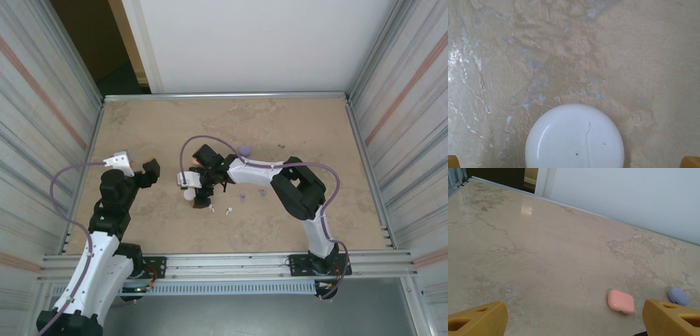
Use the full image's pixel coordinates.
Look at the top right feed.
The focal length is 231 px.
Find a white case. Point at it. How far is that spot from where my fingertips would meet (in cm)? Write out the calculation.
Where the fingertips would meet: at (569, 166), depth ~ 9.4 cm
White case: at (574, 154), depth ~ 10.8 cm
Ahead = object depth - fingertip depth = 10.8 - 9.4 = 1.4 cm
Right of the fingertips ~ 0.3 cm
Down from the fingertips ~ 0.0 cm
Straight-line distance = sqrt(ahead**2 + right**2 + down**2) = sqrt(1.4**2 + 0.3**2 + 0.0**2) = 1.4 cm
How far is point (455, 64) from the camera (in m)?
0.133
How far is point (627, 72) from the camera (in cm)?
14.1
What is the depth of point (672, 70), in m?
0.143
